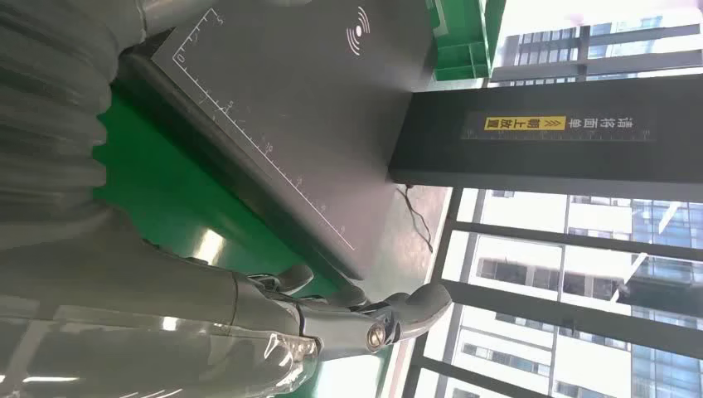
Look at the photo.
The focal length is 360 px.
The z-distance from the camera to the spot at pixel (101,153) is 0.22 m.
